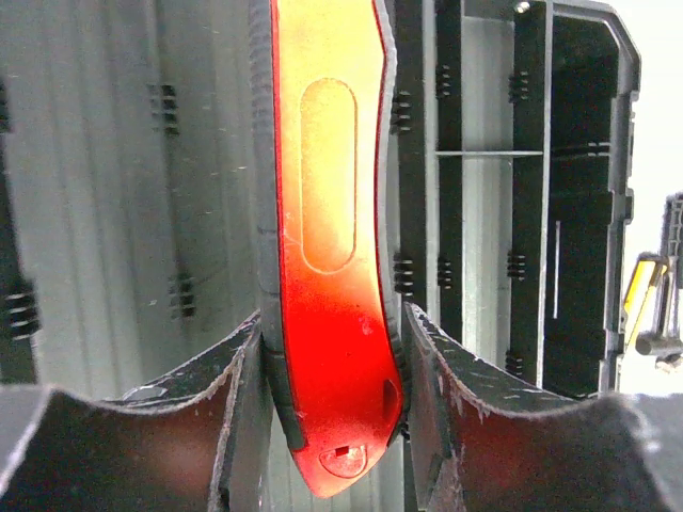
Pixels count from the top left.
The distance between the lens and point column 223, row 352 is ten centimetres.
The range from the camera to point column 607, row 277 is thirty-five centimetres.
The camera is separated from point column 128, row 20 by fifteen centimetres.
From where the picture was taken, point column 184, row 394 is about seven centimetres away.
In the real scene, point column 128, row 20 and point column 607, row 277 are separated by thirty-eight centimetres, point to point.
